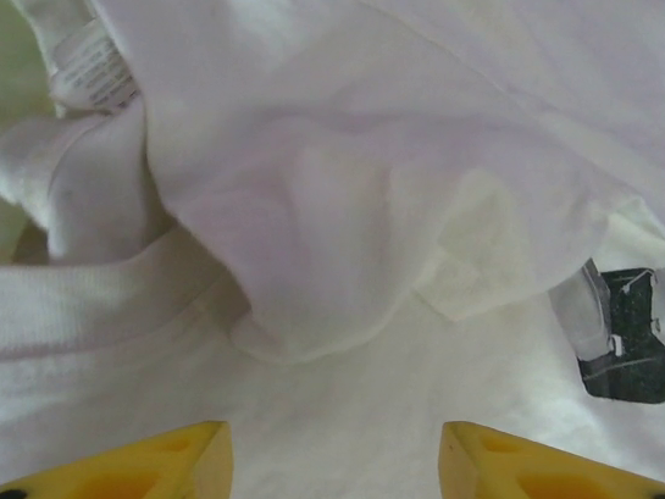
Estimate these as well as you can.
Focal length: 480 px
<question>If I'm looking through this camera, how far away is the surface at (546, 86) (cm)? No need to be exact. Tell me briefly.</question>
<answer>Somewhere near 23cm.</answer>
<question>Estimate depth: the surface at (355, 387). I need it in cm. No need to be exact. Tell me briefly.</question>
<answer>The camera is 17cm from the surface at (355, 387).</answer>
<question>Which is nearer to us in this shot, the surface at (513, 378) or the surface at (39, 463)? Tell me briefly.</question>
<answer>The surface at (39, 463), I think.</answer>
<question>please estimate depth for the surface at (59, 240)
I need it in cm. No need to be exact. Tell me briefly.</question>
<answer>12cm, roughly.</answer>
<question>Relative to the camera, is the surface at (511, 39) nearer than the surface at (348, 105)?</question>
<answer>no</answer>
